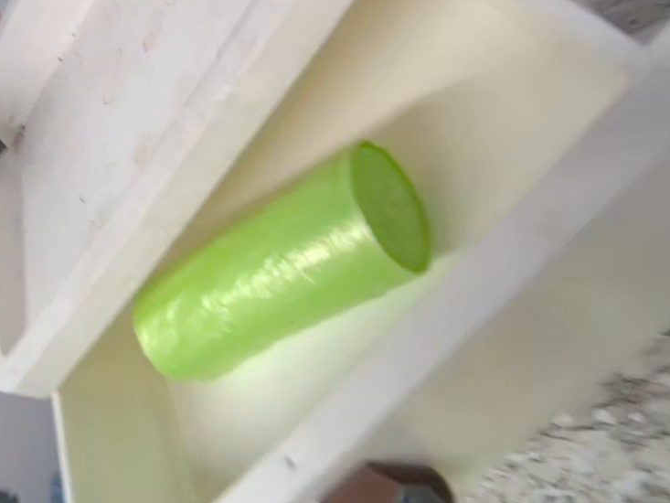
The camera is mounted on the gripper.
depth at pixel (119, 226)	22.0 centimetres
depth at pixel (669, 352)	34.6 centimetres
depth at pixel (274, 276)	23.0 centimetres
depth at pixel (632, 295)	16.9 centimetres
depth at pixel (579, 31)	14.9 centimetres
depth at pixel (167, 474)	27.8 centimetres
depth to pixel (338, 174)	21.8 centimetres
